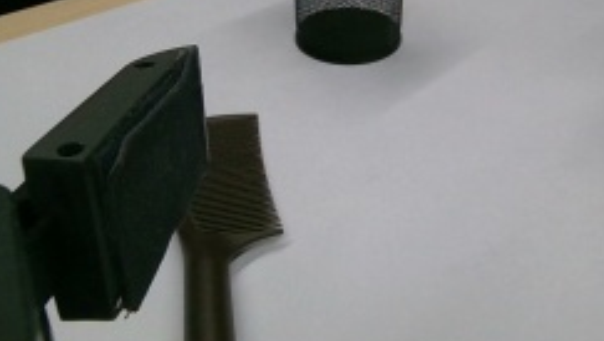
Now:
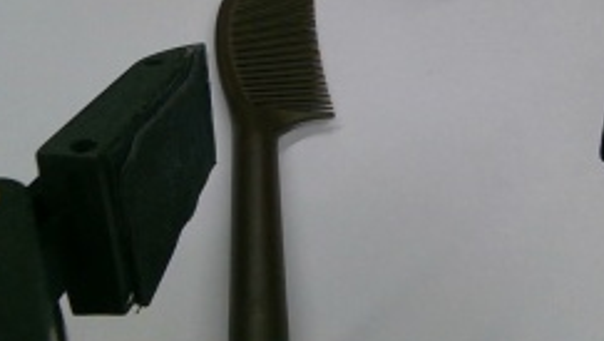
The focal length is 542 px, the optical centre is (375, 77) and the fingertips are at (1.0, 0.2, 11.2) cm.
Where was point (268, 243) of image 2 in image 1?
out of view
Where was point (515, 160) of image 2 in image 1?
[465, 247]
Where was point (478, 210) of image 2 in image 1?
[434, 301]
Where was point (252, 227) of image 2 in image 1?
out of view
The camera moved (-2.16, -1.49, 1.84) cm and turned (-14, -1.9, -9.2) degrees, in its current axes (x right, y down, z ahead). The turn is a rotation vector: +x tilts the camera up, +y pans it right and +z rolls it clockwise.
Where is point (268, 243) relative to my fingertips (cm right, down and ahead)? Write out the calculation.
In image 1: out of view, so can't triangulate
Depth by eye ≈ 18.9 cm
Right of the camera = (x - centre x) × depth / focal length = (268 - 375) × 18.9 / 542 = -3.7 cm
Down from the camera = (y - centre y) × depth / focal length = (243 - 77) × 18.9 / 542 = 5.8 cm
From the fingertips = (right, down, depth) - fingertips = (-3.7, 5.8, 18.9) - (1.0, 0.2, 11.2) = (-4.7, 5.6, 7.7) cm
Between the fingers? no
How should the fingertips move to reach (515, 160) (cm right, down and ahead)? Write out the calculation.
In image 1: (465, 247)
Lens distortion: small
With the camera's turn undone = (465, 247) rotated by (14, 1.9, 9.2) degrees = (462, 123)
Shift in x = 462 - 515 = -53 px
Pixels from centre = 462 - 375 = 87 px
Depth = (focal length × move right - pixels from centre × move ahead) / shift = (542 × (-2.16) - 87 × 1.84) / (-53) = (-1170.72 - 160.08) / (-53) = -1330.8 / (-53) = 25.1 cm
Right of the camera = (x - centre x) × depth / focal length = (515 - 375) × 25.1 / 542 = 6.5 cm
Down from the camera = (y - centre y) × depth / focal length = (160 - 77) × 25.1 / 542 = 3.8 cm
From the fingertips = (right, down, depth) - fingertips = (6.5, 3.8, 25.1) - (1.0, 0.2, 11.2) = (5.5, 3.6, 13.9) cm
Between the fingers? no
